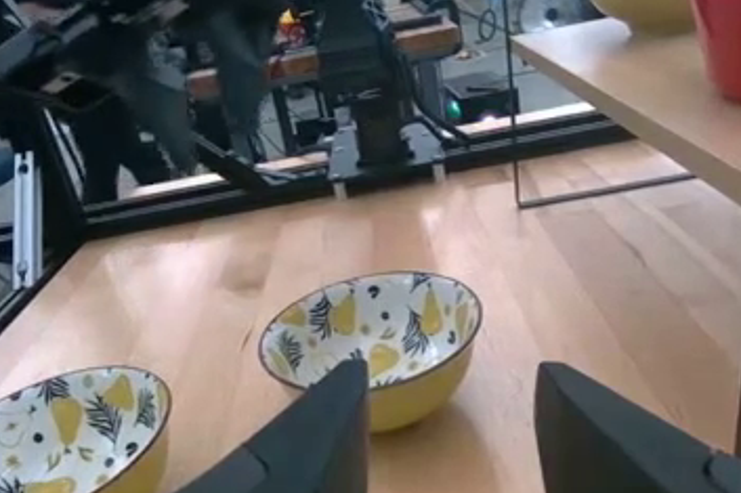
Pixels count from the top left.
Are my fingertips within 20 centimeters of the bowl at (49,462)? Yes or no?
no

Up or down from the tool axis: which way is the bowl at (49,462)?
down

